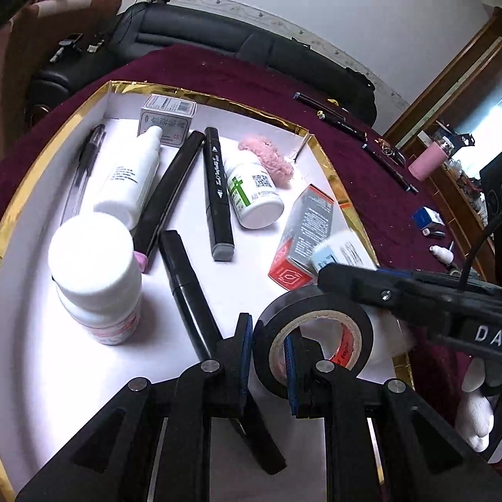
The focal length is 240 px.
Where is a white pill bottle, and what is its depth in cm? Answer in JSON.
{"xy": [257, 202], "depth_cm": 15.1}
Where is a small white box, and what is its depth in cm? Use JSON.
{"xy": [172, 114], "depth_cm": 15.3}
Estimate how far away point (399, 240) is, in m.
0.306
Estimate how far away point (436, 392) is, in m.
0.190
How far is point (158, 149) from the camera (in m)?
0.142
